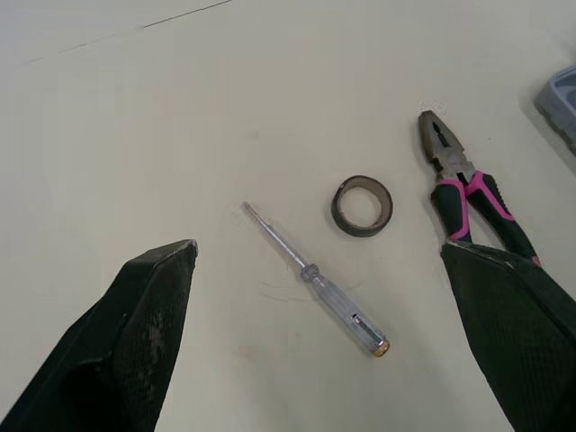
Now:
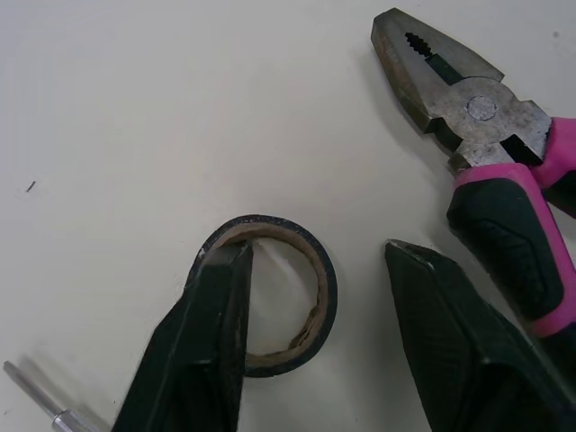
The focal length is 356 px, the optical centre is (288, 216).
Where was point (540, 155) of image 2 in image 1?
[468, 182]
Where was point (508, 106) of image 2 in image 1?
[462, 161]
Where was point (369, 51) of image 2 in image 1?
[415, 122]
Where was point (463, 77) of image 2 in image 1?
[449, 146]
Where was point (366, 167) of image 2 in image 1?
[402, 170]
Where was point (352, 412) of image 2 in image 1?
[377, 256]
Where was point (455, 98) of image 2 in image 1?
[445, 153]
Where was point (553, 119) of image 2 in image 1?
[476, 170]
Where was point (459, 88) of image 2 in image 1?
[447, 149]
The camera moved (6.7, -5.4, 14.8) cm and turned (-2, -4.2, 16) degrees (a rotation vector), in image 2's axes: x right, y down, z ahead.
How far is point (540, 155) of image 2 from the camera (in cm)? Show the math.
Same point in image 1: (468, 182)
Lens distortion: small
With the camera's turn undone = (468, 182) rotated by (2, 4.2, -16) degrees = (484, 114)
Parallax in x = 484 - 540 = -56 px
Pixels from centre = 484 - 288 = 196 px
Depth = (focal length × move right - pixels from centre × move ahead) / parallax = (356 × 6.7 - 196 × 14.8) / (-56) = (2385.2 - 2900.8) / (-56) = -515.6 / (-56) = 9.2 cm
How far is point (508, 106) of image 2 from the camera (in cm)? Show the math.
Same point in image 1: (462, 161)
Lens distortion: small
With the camera's turn undone = (462, 161) rotated by (2, 4.2, -16) degrees = (472, 94)
Parallax in x = 472 - 508 = -36 px
Pixels from centre = 472 - 288 = 184 px
Depth = (focal length × move right - pixels from centre × move ahead) / parallax = (356 × 6.7 - 184 × 14.8) / (-36) = (2385.2 - 2723.2) / (-36) = -338 / (-36) = 9.4 cm
